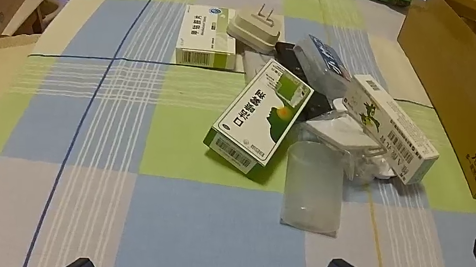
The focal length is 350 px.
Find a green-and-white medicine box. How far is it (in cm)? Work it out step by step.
Location: (255, 123)
Edge pixels: (235, 98), (284, 136)
Size in the image = sqrt((284 - 235)**2 + (136 - 98)**2) = 62 px
Actual size ~ 5.5 cm
Distance from the camera = focal length * actual size / size in the image = 350 * 5.5 / 62 = 31.0 cm
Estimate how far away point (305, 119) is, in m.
0.36
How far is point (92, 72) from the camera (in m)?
0.39
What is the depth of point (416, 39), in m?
0.45
